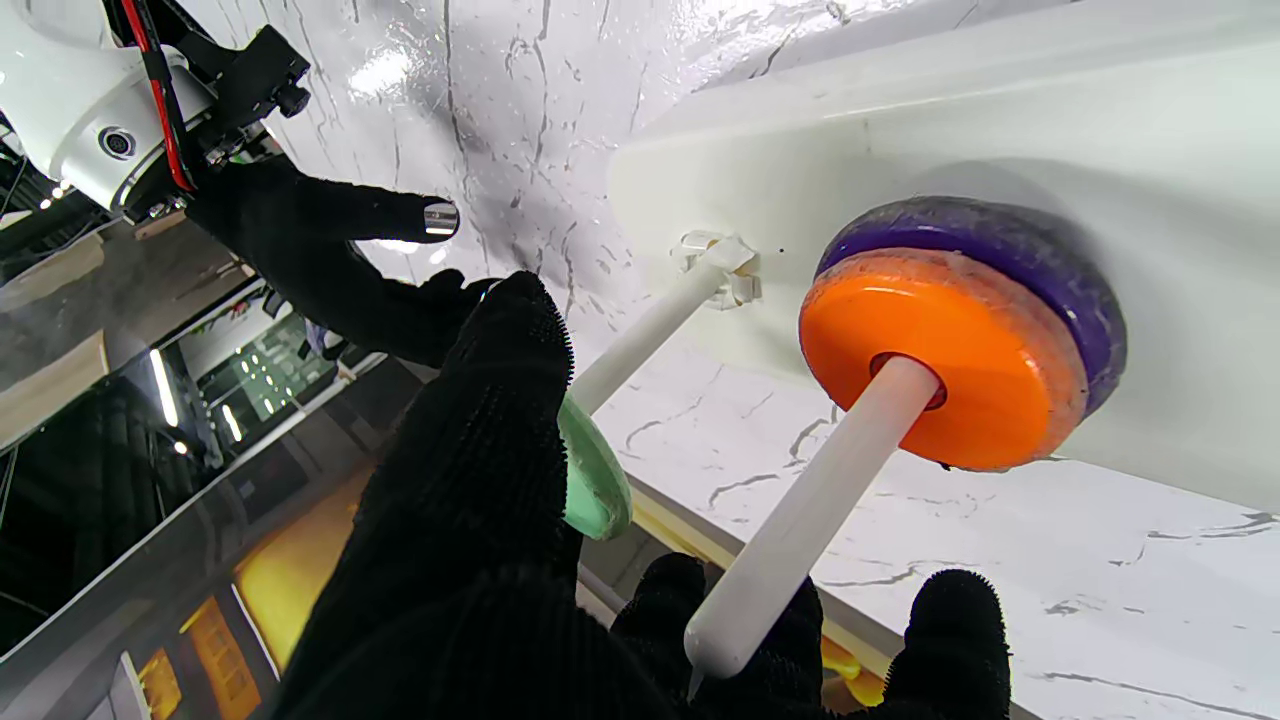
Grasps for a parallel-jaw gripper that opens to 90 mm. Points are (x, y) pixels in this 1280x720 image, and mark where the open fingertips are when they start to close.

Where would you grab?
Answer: [[661, 243], [737, 325]]

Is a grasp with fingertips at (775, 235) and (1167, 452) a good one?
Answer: Yes

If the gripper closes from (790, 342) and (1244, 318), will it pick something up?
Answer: Yes

